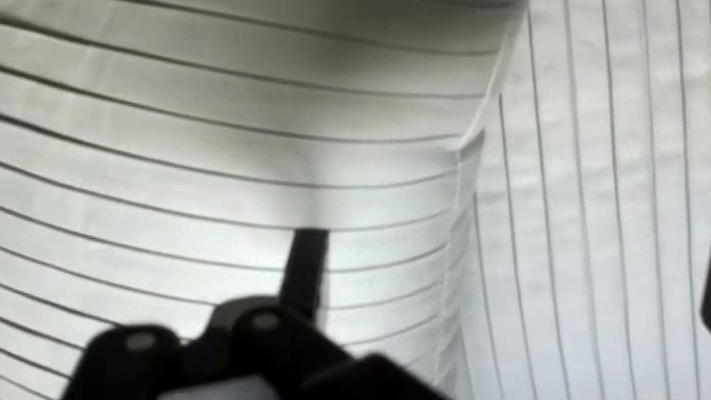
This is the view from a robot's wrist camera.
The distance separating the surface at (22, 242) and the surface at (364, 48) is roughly 126 millimetres.
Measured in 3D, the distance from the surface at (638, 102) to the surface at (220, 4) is 171 millimetres.
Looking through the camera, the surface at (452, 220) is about 229 millimetres away.
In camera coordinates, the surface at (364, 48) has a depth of 192 millimetres.
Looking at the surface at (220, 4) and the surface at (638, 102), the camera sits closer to the surface at (220, 4).
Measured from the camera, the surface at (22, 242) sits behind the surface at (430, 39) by 32 millimetres.
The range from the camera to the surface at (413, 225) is 217 millimetres.
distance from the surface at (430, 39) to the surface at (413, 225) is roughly 57 millimetres
